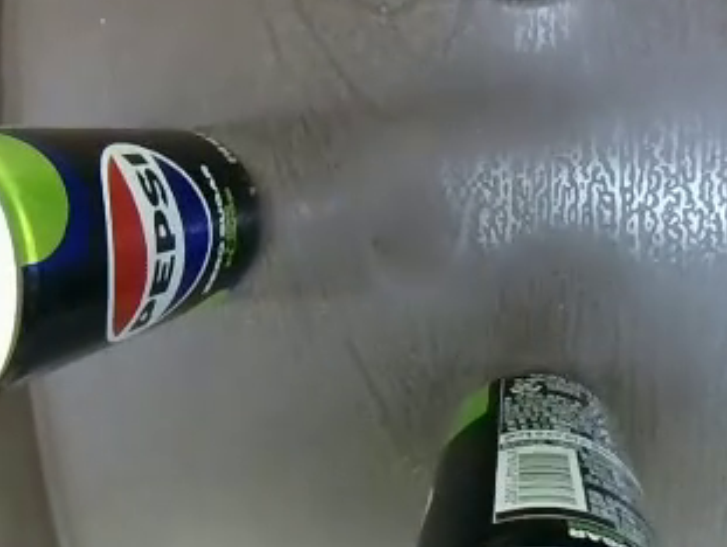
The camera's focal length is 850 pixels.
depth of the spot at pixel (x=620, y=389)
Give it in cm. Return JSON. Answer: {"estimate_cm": 23.4}
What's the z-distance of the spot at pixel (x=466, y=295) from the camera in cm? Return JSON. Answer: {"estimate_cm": 24.0}
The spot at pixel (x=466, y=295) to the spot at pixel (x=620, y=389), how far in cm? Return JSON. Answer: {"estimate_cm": 5.2}
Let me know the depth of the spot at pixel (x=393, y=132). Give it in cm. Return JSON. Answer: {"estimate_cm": 23.8}
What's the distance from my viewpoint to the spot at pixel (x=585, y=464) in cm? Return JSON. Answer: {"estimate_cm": 16.8}
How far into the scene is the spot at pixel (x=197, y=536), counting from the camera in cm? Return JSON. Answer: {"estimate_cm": 27.2}
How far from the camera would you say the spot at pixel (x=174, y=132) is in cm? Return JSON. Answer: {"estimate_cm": 23.8}
